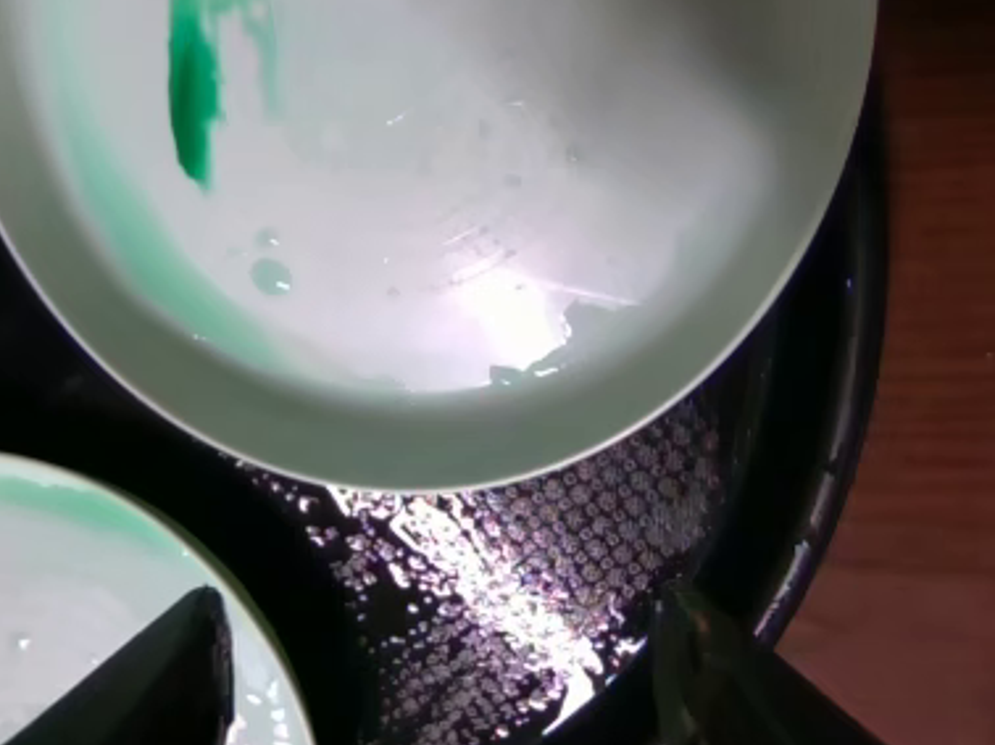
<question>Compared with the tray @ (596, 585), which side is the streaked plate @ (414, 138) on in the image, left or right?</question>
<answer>Left.</answer>
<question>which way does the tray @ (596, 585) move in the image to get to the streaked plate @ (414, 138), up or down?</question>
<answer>Up.</answer>
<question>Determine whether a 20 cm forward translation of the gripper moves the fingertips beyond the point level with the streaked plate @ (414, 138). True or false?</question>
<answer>True.</answer>
